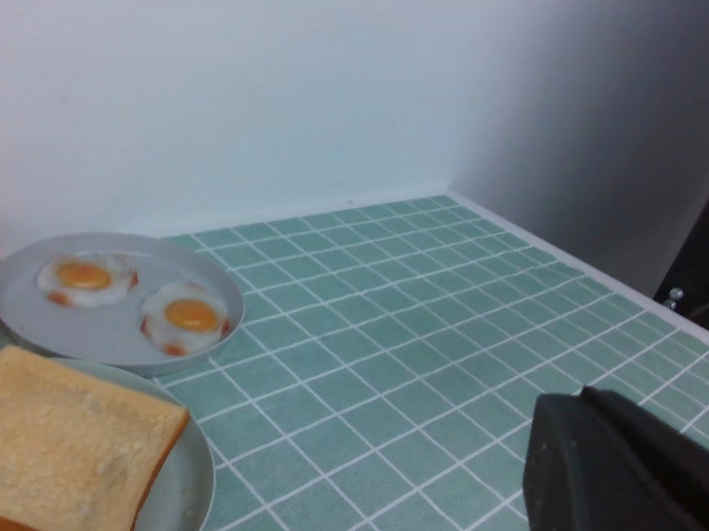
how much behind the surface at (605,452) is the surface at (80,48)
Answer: 0.419 m
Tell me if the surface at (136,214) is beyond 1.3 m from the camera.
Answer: no
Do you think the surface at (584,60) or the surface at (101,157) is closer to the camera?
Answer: the surface at (101,157)
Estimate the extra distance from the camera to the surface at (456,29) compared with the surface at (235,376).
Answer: 0.307 m
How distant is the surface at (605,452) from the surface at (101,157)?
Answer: 0.560 m
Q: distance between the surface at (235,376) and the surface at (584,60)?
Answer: 0.804 m
